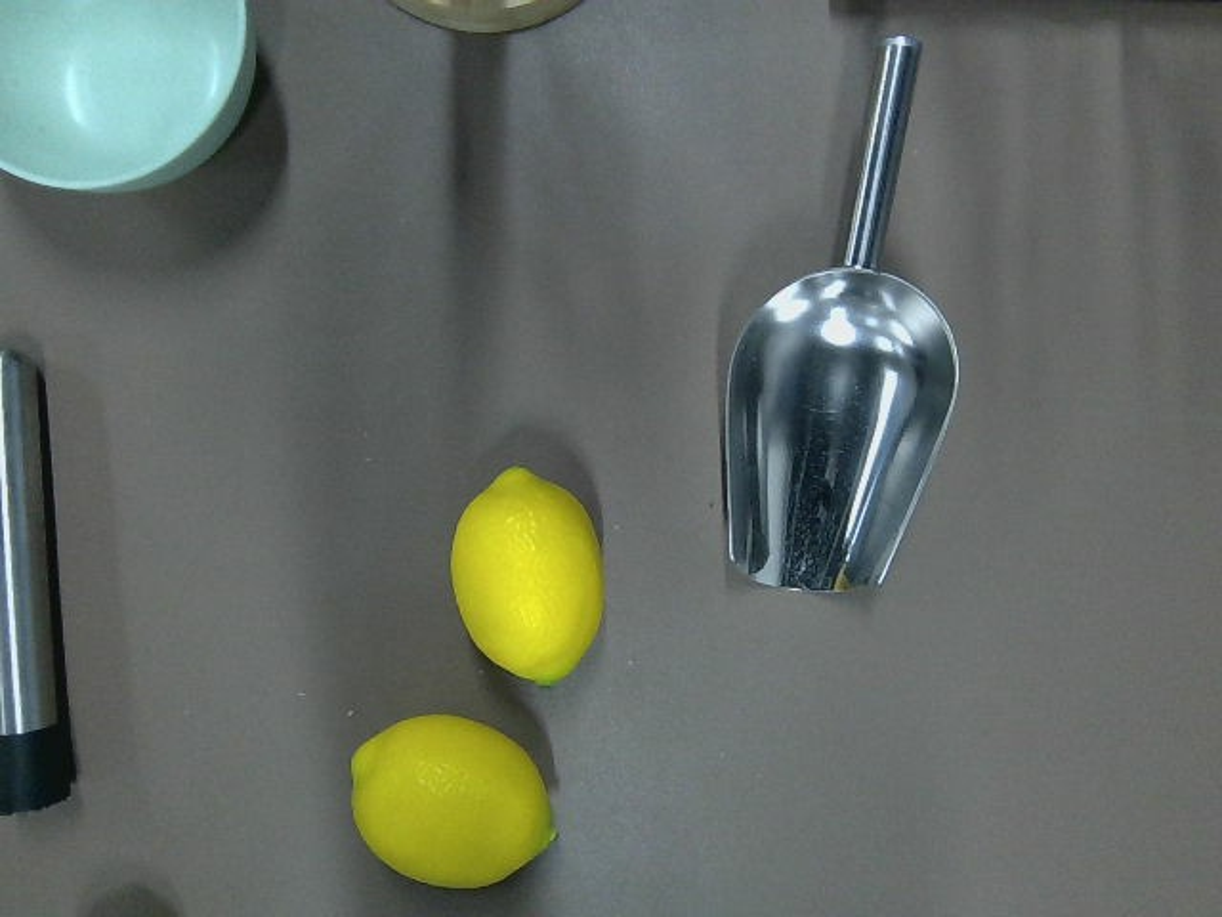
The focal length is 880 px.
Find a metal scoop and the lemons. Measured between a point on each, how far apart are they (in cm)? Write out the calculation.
Metal scoop: at (841, 449), depth ≈ 38.6 cm
Lemons: at (529, 575), depth ≈ 35.7 cm
Gap across the image ≈ 14.3 cm
Depth gap = 38.6 - 35.7 = 2.9 cm
Total distance = √(gap across the image² + depth gap²) = √(14.3² + 2.9²) = 14.6 cm
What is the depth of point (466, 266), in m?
0.413
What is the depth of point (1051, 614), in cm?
41.6
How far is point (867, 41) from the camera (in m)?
0.410
